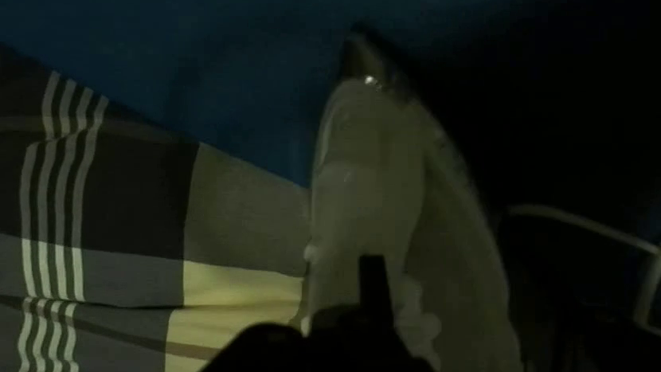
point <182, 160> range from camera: 34.7 centimetres
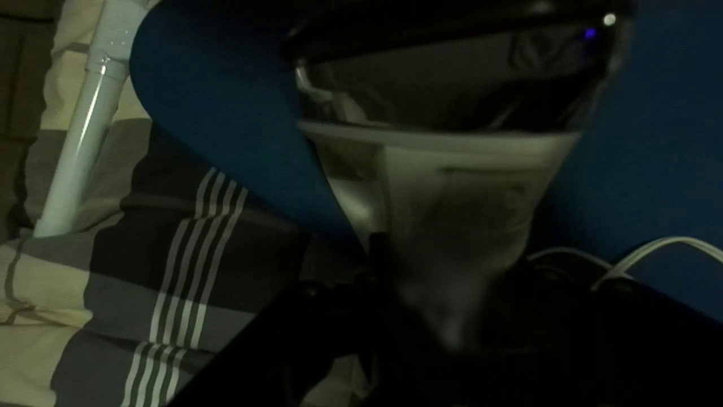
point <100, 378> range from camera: 31.7 centimetres
